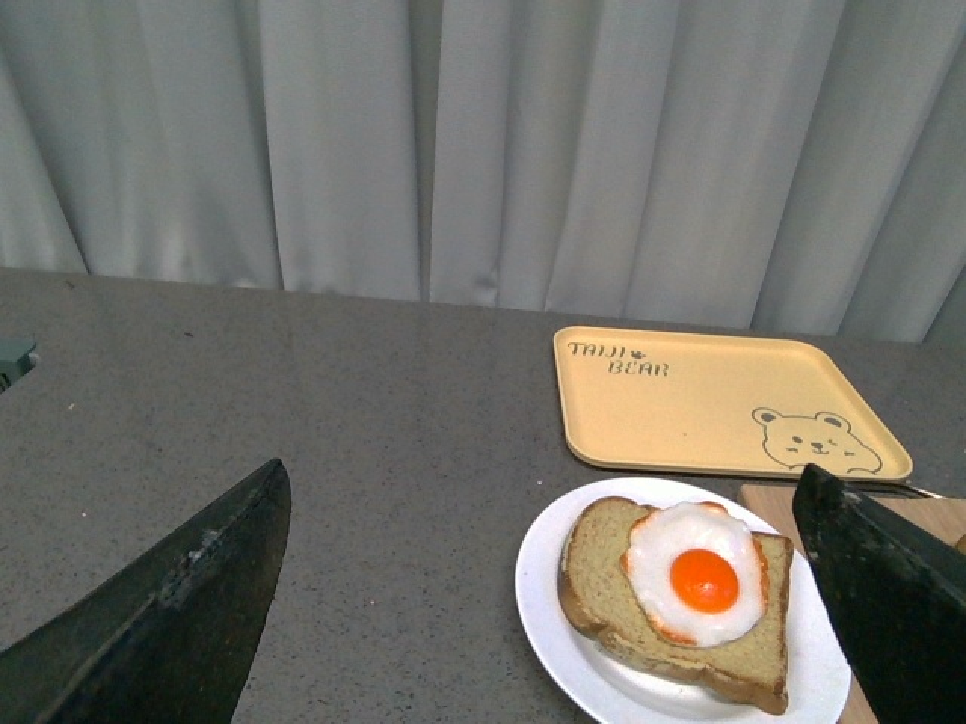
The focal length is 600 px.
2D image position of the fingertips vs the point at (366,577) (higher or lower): Higher.
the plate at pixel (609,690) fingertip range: 285 mm.
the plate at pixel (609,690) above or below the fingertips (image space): Below.
